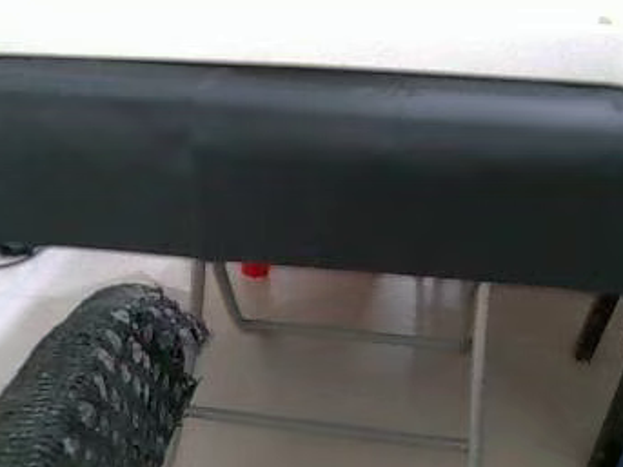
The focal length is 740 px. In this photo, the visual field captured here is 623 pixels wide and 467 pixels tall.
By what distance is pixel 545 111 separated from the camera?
437mm

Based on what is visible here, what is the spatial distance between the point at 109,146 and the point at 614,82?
32.9 cm

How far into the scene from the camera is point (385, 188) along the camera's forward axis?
17.70 inches

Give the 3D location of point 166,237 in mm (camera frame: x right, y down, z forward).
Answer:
(-95, 3, 494)

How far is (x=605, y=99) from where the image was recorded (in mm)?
449

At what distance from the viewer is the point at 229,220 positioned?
480mm

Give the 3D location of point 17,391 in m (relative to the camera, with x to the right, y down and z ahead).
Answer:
(-0.028, 0.015, 0.072)

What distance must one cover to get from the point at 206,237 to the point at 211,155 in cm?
5.7

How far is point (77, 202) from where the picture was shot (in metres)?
0.495

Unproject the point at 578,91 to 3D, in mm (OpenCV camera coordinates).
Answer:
(168, -88, 461)

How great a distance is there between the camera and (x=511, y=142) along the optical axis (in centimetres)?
42.9

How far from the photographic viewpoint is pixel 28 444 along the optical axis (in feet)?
0.212

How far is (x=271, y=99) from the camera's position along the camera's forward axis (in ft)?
1.492

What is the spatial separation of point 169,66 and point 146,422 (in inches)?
17.68

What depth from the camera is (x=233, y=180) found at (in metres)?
0.467
